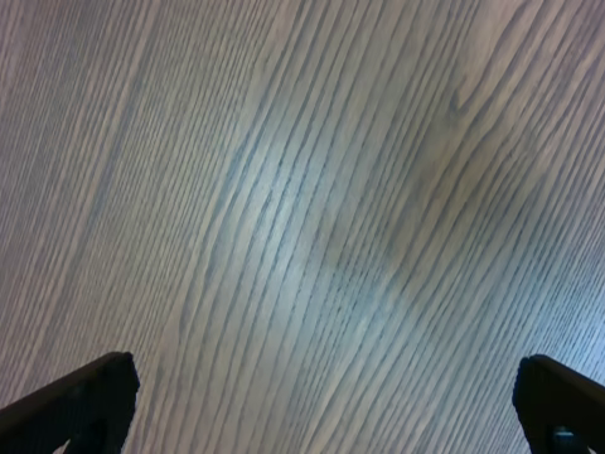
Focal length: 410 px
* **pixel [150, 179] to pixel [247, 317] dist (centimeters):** 11.8
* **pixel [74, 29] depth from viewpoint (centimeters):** 29.2
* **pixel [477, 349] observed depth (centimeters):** 26.5
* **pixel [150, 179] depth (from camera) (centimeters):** 29.2
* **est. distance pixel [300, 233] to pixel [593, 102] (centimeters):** 20.1
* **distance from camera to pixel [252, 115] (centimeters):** 27.6
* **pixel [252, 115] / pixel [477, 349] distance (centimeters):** 21.6
